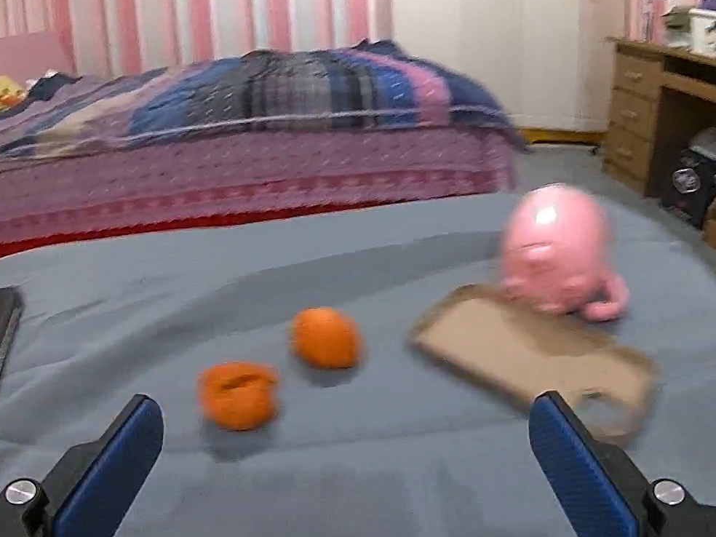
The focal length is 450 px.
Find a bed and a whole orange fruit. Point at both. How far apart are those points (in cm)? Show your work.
Bed: at (212, 137), depth ≈ 106.0 cm
Whole orange fruit: at (325, 337), depth ≈ 25.4 cm
Gap in the image plane ≈ 49.1 cm
Depth gap = 106.0 − 25.4 = 80.6 cm
Straight-line distance = √(gap in the image plane² + depth gap²) = √(49.1² + 80.6²) = 94.4 cm
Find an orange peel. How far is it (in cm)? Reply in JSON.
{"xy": [238, 395], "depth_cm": 21.5}
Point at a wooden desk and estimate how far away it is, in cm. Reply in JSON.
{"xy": [663, 108], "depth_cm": 156.1}
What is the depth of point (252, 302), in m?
0.299
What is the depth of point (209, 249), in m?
0.374
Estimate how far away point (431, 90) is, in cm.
108.5
